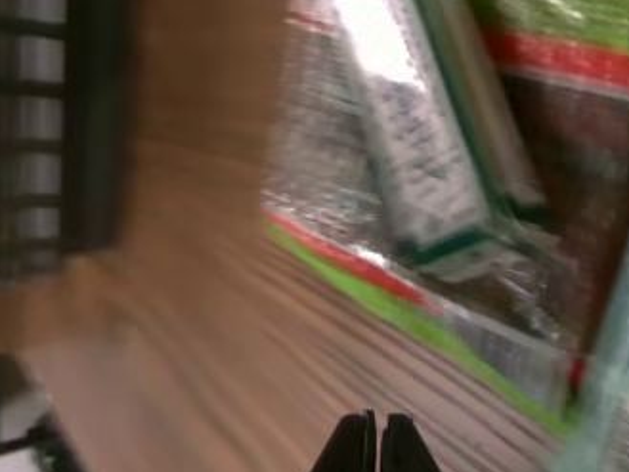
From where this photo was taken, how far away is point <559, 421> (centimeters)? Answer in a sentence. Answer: Along the camera's viewing axis, point <559, 421> is 16.3 cm out.
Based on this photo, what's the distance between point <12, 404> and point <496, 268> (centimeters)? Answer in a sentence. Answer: Measured point to point, point <12, 404> and point <496, 268> are 227.5 cm apart.
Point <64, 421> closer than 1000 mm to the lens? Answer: yep
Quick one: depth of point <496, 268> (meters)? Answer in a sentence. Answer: Seen from the camera, point <496, 268> lies at a depth of 0.160 m.
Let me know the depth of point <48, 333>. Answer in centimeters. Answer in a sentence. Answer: The depth of point <48, 333> is 65.0 cm.
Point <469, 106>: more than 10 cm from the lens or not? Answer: yep
